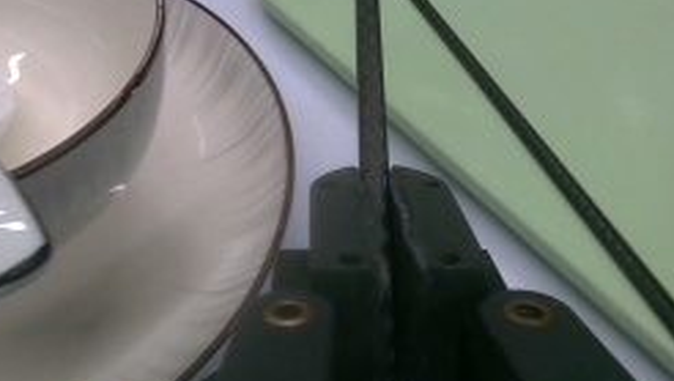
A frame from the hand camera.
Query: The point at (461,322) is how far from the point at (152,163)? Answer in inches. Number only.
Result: 5.5
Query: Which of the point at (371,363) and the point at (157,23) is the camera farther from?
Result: point at (157,23)
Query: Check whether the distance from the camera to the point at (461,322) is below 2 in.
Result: no
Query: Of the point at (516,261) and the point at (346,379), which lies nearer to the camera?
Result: point at (346,379)
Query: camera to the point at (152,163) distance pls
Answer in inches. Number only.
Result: 7.6
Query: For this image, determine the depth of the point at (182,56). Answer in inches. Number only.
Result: 8.0
